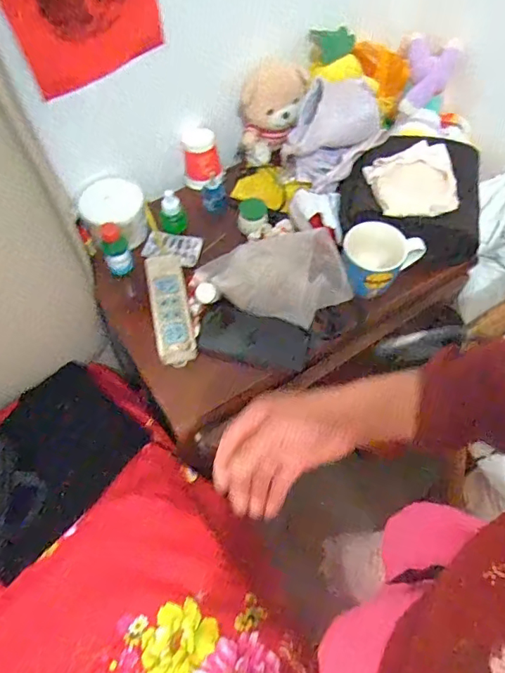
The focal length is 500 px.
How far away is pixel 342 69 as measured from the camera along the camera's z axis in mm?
902

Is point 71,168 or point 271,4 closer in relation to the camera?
point 71,168

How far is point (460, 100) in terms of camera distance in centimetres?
92.5

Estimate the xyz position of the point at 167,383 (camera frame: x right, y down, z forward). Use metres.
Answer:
(-0.151, 0.083, 0.878)

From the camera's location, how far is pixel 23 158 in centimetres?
70.7

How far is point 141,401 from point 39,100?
49.1 centimetres

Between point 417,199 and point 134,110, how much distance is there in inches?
17.87

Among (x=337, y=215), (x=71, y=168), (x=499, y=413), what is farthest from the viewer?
(x=337, y=215)

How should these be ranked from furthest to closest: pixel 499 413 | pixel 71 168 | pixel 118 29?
pixel 71 168 → pixel 118 29 → pixel 499 413

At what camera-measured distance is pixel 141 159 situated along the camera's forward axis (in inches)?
31.89

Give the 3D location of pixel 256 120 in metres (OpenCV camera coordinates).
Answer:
(0.007, -0.376, 0.863)

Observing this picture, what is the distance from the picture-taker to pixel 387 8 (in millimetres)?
854

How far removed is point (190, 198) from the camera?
0.912 m

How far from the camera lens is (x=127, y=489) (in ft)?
2.701

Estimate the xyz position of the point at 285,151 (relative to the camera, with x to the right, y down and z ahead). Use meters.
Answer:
(0.057, -0.321, 0.859)

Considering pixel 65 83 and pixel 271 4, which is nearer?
pixel 65 83

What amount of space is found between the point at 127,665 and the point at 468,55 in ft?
3.516

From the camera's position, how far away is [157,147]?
0.816 meters

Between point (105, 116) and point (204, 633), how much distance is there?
2.474 feet

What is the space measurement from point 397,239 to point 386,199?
0.210 feet

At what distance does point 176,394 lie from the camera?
875 millimetres

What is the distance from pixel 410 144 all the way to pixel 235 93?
0.310m

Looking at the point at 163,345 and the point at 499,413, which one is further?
the point at 163,345
